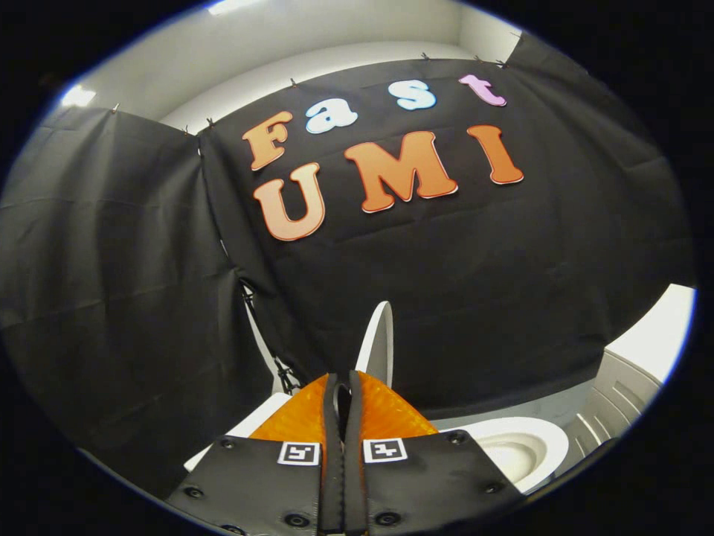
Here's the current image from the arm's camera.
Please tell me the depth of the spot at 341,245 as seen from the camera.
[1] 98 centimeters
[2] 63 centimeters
[1] 98 centimeters

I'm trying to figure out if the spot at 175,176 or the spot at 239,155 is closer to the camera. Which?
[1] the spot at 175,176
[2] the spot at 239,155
[1] the spot at 175,176

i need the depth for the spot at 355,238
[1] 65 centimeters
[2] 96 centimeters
[2] 96 centimeters

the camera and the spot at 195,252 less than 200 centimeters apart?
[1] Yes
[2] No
[1] Yes

